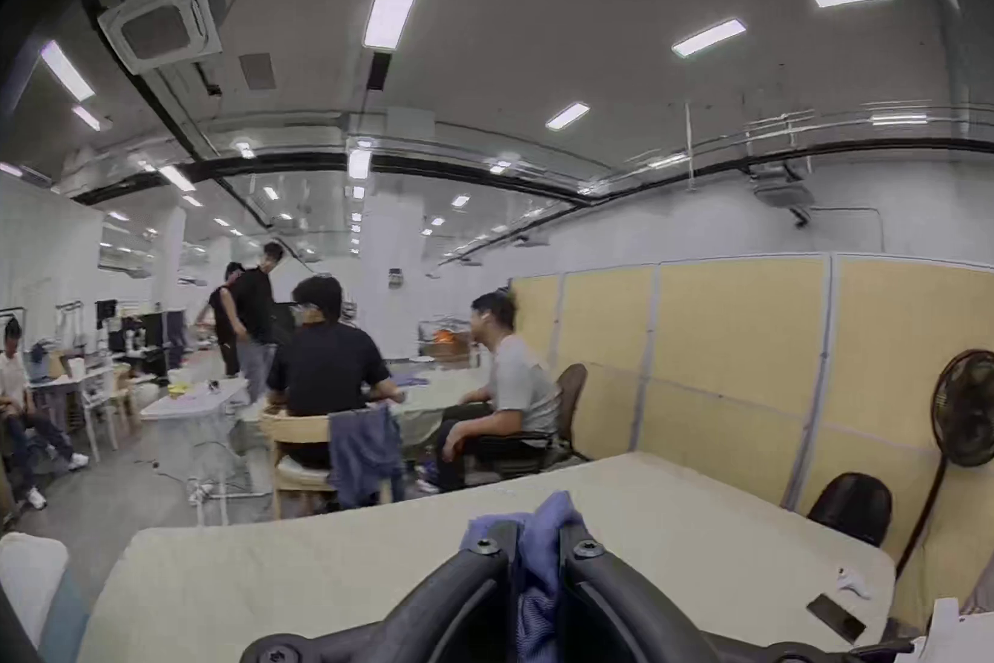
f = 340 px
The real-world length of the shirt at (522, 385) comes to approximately 0.45 m.
